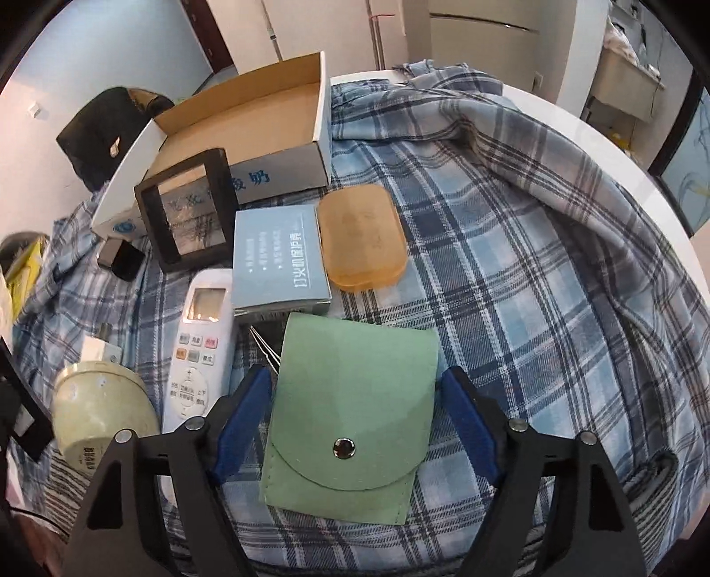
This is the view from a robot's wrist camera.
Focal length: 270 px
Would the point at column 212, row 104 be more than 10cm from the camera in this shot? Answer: yes
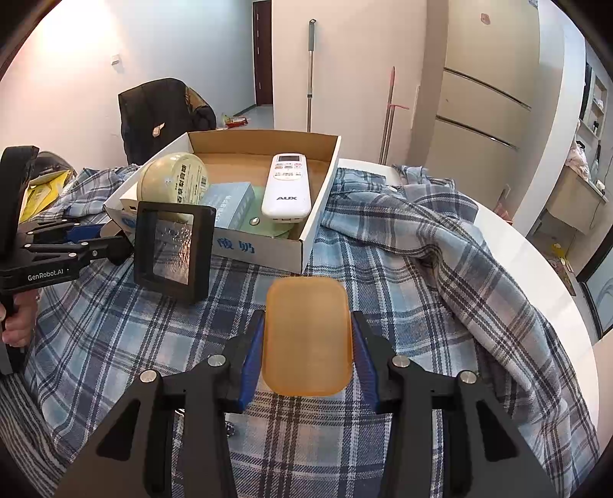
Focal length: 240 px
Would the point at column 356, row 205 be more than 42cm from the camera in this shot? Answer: no
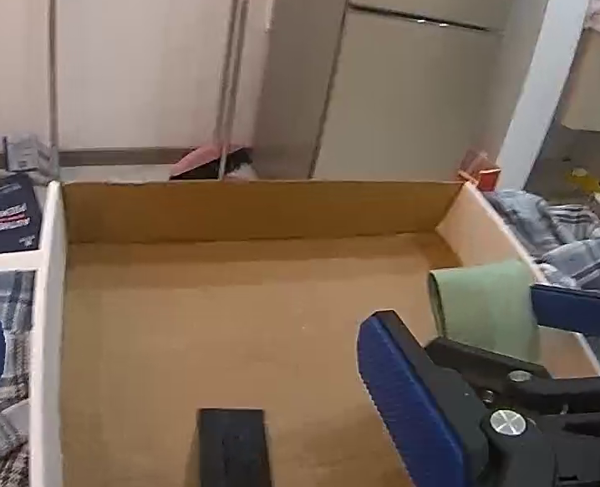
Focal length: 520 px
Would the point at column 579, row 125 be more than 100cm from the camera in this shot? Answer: yes
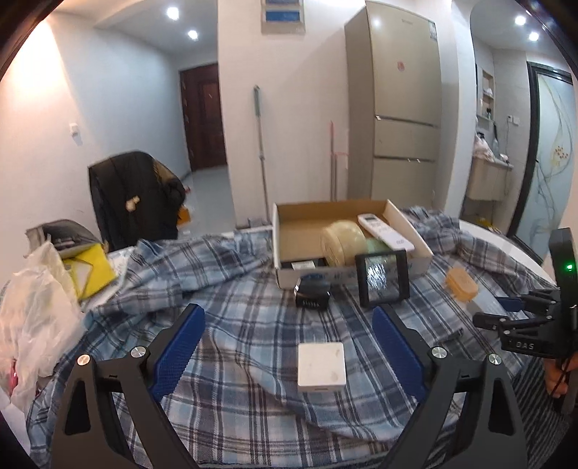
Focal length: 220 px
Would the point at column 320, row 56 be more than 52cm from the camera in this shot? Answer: yes
